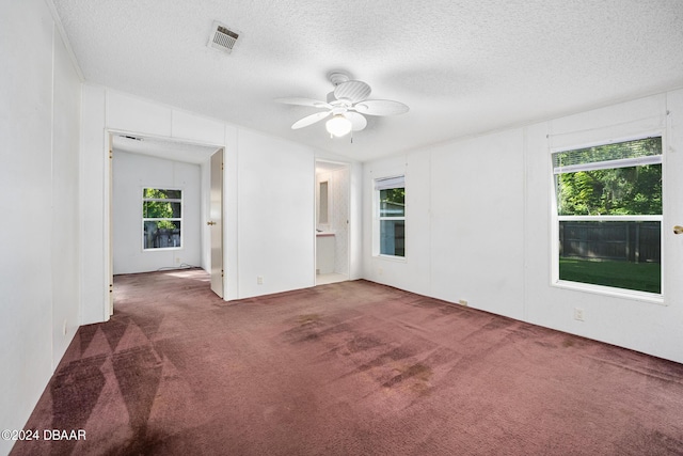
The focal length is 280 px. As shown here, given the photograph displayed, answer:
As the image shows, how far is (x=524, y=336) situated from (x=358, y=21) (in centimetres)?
330

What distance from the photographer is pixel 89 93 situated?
3291 mm

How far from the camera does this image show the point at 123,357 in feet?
8.00

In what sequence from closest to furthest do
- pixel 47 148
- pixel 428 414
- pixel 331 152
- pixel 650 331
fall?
pixel 428 414
pixel 47 148
pixel 650 331
pixel 331 152

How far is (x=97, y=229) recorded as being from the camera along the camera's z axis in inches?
133

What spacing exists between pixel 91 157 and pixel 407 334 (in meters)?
4.23

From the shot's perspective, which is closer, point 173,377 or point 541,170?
point 173,377

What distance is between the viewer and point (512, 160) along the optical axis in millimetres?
3422

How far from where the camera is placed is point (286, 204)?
187 inches

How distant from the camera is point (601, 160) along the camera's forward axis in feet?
9.32

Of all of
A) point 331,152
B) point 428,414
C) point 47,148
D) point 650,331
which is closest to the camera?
point 428,414

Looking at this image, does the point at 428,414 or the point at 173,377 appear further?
the point at 173,377

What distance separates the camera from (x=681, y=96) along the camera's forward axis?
2361 mm

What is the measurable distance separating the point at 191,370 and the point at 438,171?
3.95 metres

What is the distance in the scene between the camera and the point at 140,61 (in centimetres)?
274

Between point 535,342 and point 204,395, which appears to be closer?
point 204,395

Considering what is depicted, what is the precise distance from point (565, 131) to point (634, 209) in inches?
67.8

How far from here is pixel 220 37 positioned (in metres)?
2.25

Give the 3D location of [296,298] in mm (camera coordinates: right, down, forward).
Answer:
(-711, 1105, 4348)

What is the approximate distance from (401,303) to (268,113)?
3257 millimetres

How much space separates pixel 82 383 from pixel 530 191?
15.0ft

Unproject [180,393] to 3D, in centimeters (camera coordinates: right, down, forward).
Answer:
(-111, 115, 192)

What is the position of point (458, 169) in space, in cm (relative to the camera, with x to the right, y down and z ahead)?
(169, -85, 400)
